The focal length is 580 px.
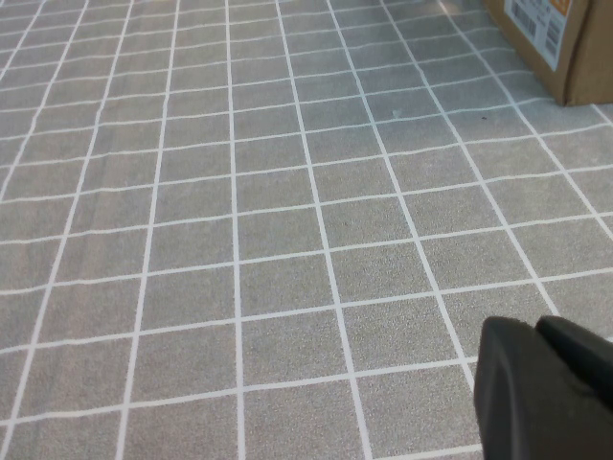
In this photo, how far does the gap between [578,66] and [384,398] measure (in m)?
0.256

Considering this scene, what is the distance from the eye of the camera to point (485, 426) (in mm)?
109

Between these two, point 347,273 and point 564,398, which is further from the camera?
point 347,273

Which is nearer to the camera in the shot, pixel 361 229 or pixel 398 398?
pixel 398 398

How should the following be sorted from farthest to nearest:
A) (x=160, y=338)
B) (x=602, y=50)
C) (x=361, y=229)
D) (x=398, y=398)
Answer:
(x=602, y=50) > (x=361, y=229) > (x=160, y=338) > (x=398, y=398)

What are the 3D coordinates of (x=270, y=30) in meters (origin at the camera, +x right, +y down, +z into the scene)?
(-0.028, -0.185, 0.506)

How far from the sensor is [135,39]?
1.685 feet

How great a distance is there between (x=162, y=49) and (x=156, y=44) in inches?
0.52

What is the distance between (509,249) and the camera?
0.972 feet

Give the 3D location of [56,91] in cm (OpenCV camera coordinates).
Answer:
(-19.2, -11.8, 45.6)

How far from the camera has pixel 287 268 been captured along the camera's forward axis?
0.299m

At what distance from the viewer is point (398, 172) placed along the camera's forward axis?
349 millimetres

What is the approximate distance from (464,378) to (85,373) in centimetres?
16.6

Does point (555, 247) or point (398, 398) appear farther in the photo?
point (555, 247)

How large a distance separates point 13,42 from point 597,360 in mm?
571

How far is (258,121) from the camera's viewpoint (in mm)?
403

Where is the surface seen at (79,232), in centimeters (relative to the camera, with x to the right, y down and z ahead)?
(-12.7, -0.6, 33.3)

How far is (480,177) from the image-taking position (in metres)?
0.340

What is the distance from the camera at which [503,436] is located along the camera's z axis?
0.097m

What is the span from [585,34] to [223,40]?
0.927 ft

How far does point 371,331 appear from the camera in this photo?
266mm

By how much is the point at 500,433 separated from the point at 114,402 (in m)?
0.192

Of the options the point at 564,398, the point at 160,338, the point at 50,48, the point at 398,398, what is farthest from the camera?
the point at 50,48
